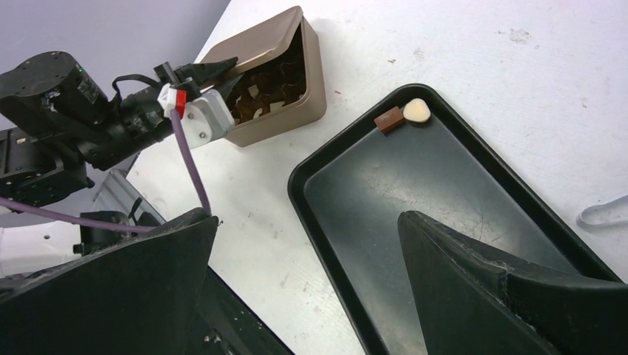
Answer down or up: on screen, which way is the black tray at pixel column 428, row 169 from the lid at pixel column 258, row 44?
Down

If you had to move the lid at pixel column 258, row 44 by hand to line it up with the gripper, which sideways direction in the image would you move it?
Right

The black tray at pixel column 428, row 169 is the target. Which way does the lid at pixel column 258, row 44 have to move in the image to reach it, right or left?
Right

